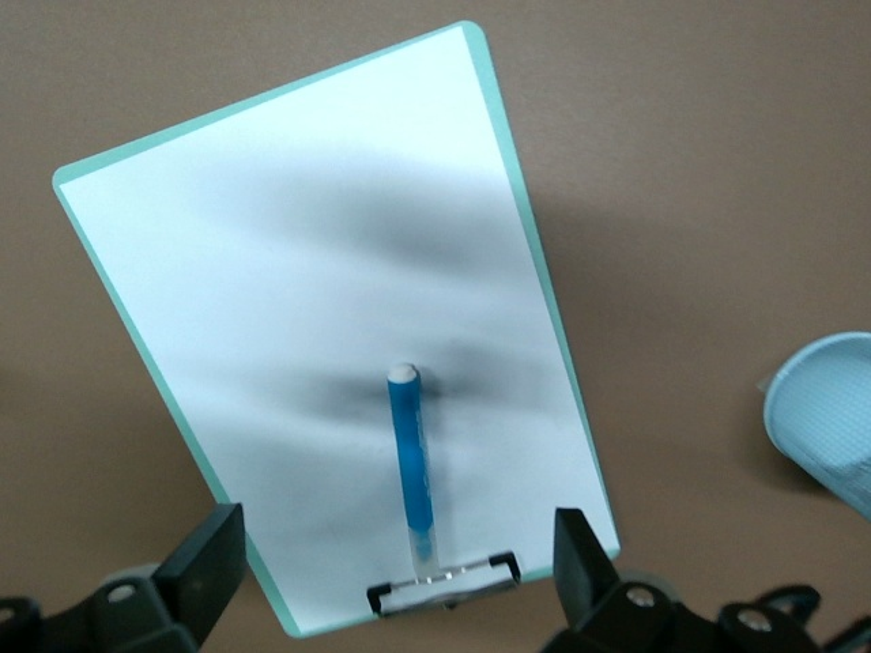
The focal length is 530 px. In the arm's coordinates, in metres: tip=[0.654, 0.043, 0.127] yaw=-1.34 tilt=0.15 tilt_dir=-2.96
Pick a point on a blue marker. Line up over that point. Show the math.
Blue marker: pixel (403, 380)
Spot straight below the gripper: (417, 383)
Error right in the image ≈ -0.007 m
Error up in the image ≈ 0.003 m
Image right, in the arm's axes = (cos(yaw), sin(yaw)) = (cos(-1.34), sin(-1.34)) = (0.229, -0.973)
Image up, in the arm's axes = (-sin(yaw), cos(yaw)) = (0.973, 0.229)
Move = error right × image right + error up × image up = -0.007 × (0.229, -0.973) + 0.003 × (0.973, 0.229) = (0.001, 0.007) m
Goal = tip + move = (0.654, 0.043) + (0.001, 0.007) = (0.655, 0.050) m
Distance to move = √(0.001² + 0.007²) = 0.007 m
Already lined up (within 0.02 m)? 0.007 < 0.02, so yes
